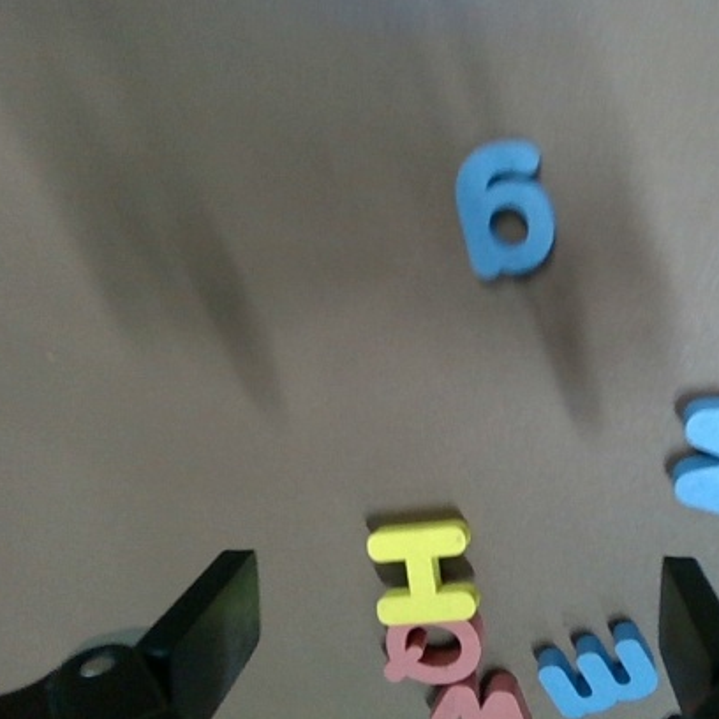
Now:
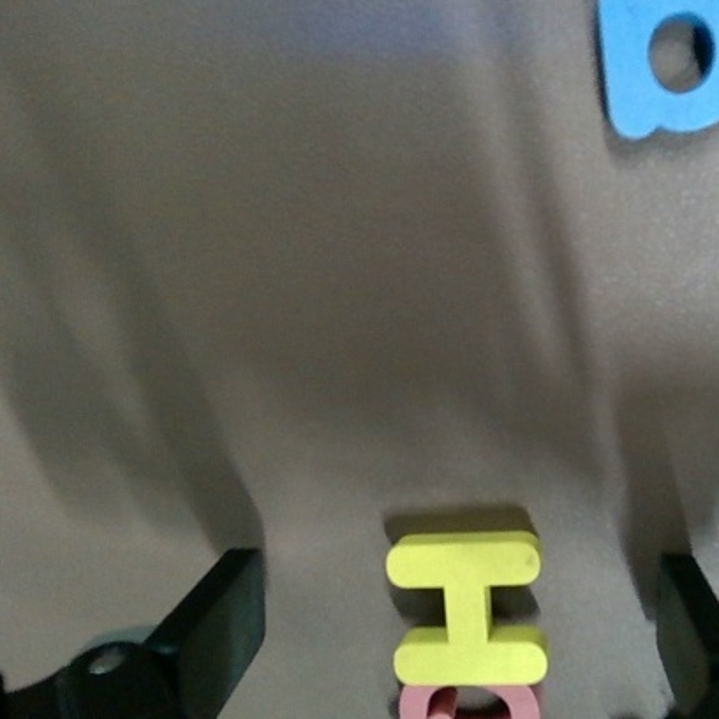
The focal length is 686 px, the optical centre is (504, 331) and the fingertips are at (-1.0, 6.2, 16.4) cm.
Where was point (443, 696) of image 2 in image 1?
[415, 635]
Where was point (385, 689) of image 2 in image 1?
[373, 629]
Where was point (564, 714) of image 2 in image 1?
[501, 645]
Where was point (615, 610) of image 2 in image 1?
[523, 567]
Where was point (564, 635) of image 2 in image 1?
[492, 587]
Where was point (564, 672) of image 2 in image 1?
[496, 613]
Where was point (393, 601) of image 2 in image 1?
[374, 567]
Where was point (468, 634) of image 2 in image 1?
[423, 590]
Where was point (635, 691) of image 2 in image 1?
[545, 623]
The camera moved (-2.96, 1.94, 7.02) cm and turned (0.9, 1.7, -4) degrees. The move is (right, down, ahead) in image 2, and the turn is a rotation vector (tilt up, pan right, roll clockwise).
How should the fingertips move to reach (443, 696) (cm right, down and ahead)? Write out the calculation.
Same point in image 1: (415, 635)
Lens distortion: small
With the camera's turn undone = (415, 635) rotated by (-0.9, -1.7, 4) degrees = (372, 642)
Disparity in x = 372 − 443 = -71 px
Pixels from centre = 372 − 504 = -132 px
Depth = (focal length × move right − pixels from centre × move ahead) / disparity = (686 × (-2.96) − (-132) × 7.02) / (-71) = (-2030.56 − (-926.64)) / (-71) = -1103.92 / (-71) = 15.5 cm
Right of the camera = (x − centre x) × depth / focal length = (443 − 504) × 15.5 / 686 = -1.4 cm
Down from the camera = (y − centre y) × depth / focal length = (696 − 331) × 15.5 / 686 = 8.2 cm
Offset = (right, down, depth) − fingertips = (-1.4, 8.2, 15.5) − (-1.0, 6.2, 16.4) = (-0.4, 2.0, -0.9) cm
Would the fingertips close on that exact spot? no
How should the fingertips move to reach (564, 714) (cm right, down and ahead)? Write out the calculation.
Same point in image 1: (501, 645)
Lens distortion: small
With the camera's turn undone = (501, 645) rotated by (-0.9, -1.7, 4) degrees = (458, 657)
Disparity in x = 458 − 564 = -106 px
Pixels from centre = 458 − 504 = -46 px
Depth = (focal length × move right − pixels from centre × move ahead) / disparity = (686 × (-2.96) − (-46) × 7.02) / (-106) = (-2030.56 − (-322.92)) / (-106) = -1707.64 / (-106) = 16.1 cm
Right of the camera = (x − centre x) × depth / focal length = (564 − 504) × 16.1 / 686 = 1.4 cm
Down from the camera = (y − centre y) × depth / focal length = (714 − 331) × 16.1 / 686 = 9.0 cm
Offset = (right, down, depth) − fingertips = (1.4, 9.0, 16.1) − (-1.0, 6.2, 16.4) = (2.4, 2.8, -0.3) cm
Would the fingertips close on that exact spot? no
